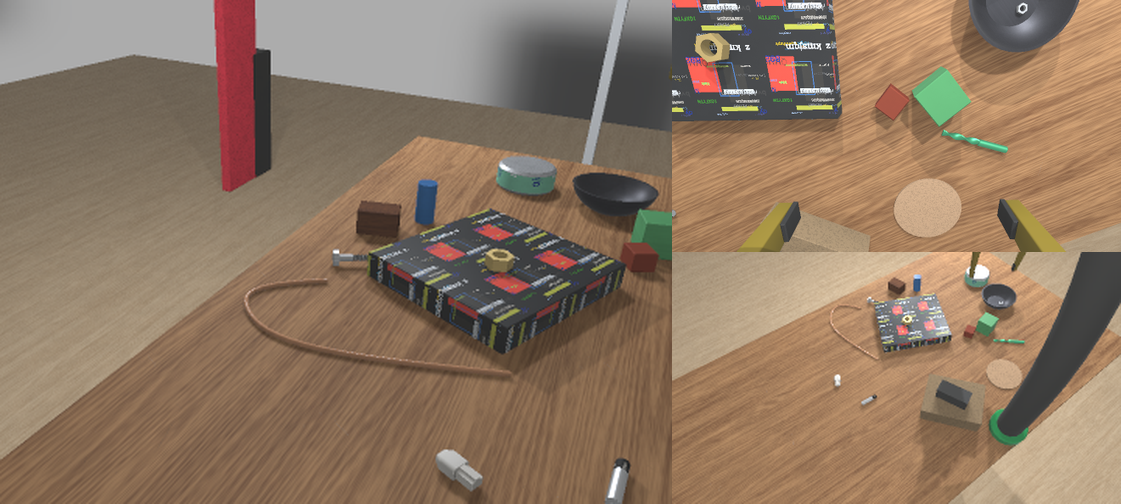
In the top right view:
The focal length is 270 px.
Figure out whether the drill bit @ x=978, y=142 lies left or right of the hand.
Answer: Right for the drill bit @ x=978, y=142.
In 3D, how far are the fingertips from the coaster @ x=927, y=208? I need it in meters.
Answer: I'd put it at 0.271 meters.
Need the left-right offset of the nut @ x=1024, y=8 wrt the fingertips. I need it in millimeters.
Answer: Maybe 140 millimeters to the right.
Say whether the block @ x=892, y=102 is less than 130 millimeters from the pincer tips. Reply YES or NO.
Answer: NO.
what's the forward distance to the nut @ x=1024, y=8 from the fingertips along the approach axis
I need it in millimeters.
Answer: 224 millimeters or so.
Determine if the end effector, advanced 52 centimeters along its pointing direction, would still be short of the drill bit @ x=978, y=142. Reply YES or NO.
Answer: NO.
